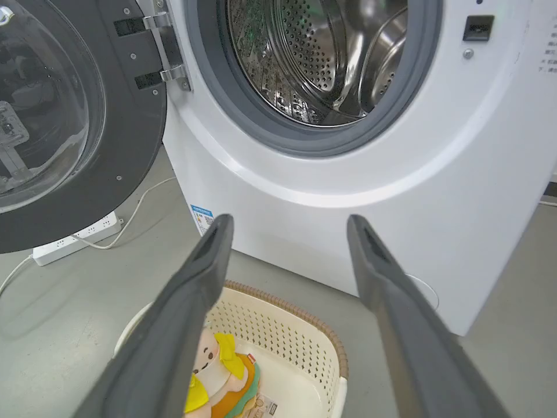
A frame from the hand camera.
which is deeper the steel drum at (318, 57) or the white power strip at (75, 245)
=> The white power strip.
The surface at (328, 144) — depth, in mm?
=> About 403 millimetres.
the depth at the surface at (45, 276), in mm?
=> About 763 millimetres.
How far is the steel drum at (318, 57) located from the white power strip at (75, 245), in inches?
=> About 33.5 inches.
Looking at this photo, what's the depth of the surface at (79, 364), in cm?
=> About 55.3 centimetres.
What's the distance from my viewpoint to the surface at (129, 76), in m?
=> About 0.409 metres.
